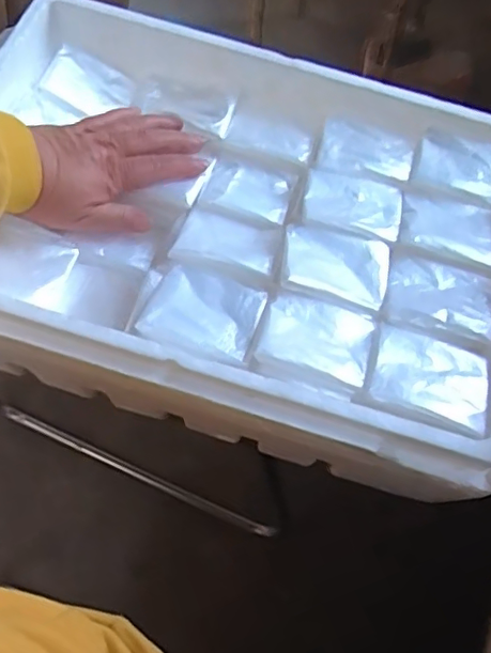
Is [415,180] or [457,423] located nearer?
[457,423]

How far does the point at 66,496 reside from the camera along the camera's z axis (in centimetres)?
88.5

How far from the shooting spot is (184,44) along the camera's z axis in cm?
52.3

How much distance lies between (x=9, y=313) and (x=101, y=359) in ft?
0.223

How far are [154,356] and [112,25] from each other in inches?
12.14

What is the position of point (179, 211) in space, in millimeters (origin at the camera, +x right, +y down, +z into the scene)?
(-55, -95, 494)

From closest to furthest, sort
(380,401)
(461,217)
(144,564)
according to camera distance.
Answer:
(380,401) → (461,217) → (144,564)

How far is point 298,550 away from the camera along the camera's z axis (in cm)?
82.6

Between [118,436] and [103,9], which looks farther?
[118,436]

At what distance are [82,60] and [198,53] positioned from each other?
0.103 meters

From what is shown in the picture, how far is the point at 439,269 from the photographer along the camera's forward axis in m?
0.469

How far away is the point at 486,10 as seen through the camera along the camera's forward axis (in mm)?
1384

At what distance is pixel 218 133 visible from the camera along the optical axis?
0.523 meters

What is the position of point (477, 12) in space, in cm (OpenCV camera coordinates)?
(53.0, -71.8, 136.8)

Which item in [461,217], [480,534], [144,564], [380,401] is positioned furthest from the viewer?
[144,564]

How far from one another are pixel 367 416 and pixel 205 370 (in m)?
0.112

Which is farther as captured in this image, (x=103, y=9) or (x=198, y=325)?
(x=103, y=9)

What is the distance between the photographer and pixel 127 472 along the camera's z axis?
2.905ft

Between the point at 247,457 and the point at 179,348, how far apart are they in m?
0.535

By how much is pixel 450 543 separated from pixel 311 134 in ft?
1.762

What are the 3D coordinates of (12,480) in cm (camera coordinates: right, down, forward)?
(-34.8, 23.0, 89.2)

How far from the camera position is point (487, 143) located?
0.520m

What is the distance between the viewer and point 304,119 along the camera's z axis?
537 millimetres
